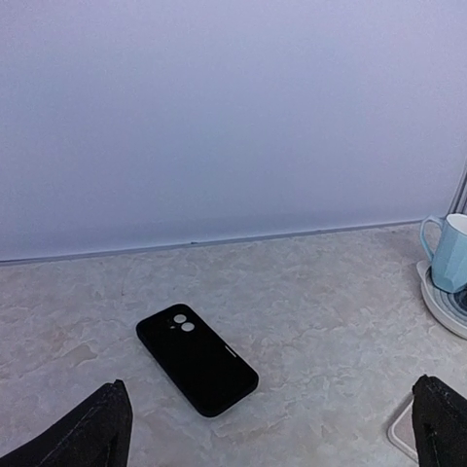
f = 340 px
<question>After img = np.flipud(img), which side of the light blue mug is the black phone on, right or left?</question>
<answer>left</answer>
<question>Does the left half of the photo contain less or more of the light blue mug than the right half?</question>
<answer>less</answer>
